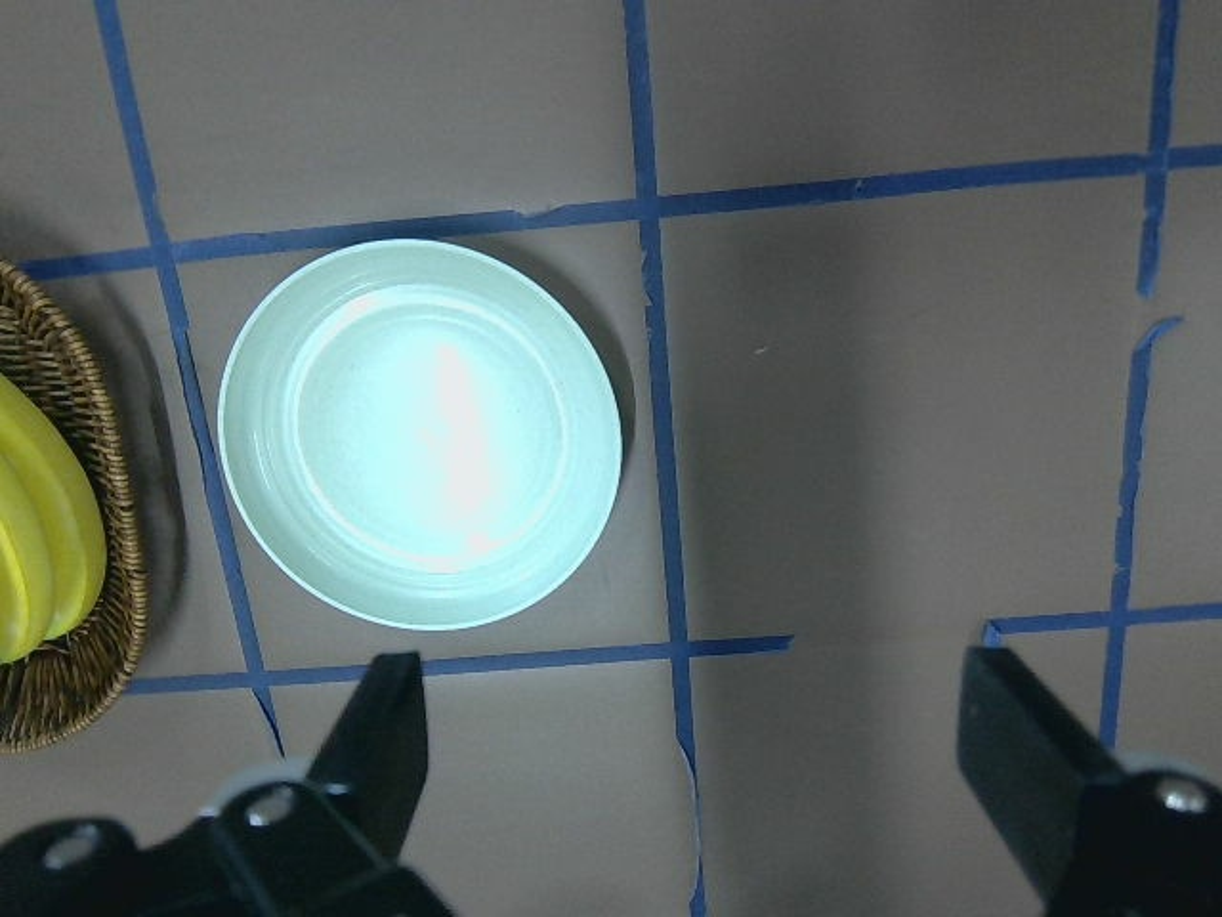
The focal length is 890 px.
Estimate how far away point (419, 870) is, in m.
0.54
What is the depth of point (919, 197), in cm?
42.1
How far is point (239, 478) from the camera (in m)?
0.45
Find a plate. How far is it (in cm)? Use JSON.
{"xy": [417, 419], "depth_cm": 45.2}
